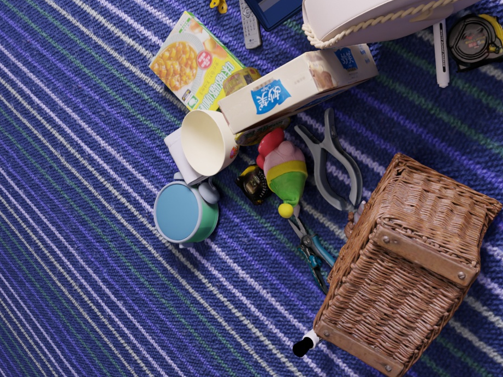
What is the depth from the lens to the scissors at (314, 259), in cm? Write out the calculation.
Opposite edges: (290, 217), (327, 290)
True size parallel to the image plane ~ 14.2 cm
Size in pixels = sqrt((327 - 290)**2 + (290 - 217)**2) = 82 px
Focal length ~ 500 px
Depth = focal length * true size / size in pixels = 500 * 14.2 / 82 = 86.6 cm
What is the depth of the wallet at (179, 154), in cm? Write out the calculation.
Opposite edges: (167, 135), (194, 184)
True size parallel to the image plane ~ 10.8 cm
Size in pixels = sqrt((194 - 167)**2 + (184 - 135)**2) = 56 px
Depth = focal length * true size / size in pixels = 500 * 10.8 / 56 = 96.4 cm
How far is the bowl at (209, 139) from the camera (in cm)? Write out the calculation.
Opposite edges: (209, 110), (209, 176)
True size parallel to the image plane ~ 11.9 cm
Size in pixels = 176 - 110 = 66 px
Depth = focal length * true size / size in pixels = 500 * 11.9 / 66 = 90.2 cm
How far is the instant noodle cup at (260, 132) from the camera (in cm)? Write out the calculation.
Opposite edges: (232, 73), (265, 135)
True size parallel to the image plane ~ 11.9 cm
Size in pixels = sqrt((265 - 232)**2 + (135 - 73)**2) = 70 px
Depth = focal length * true size / size in pixels = 500 * 11.9 / 70 = 85.0 cm
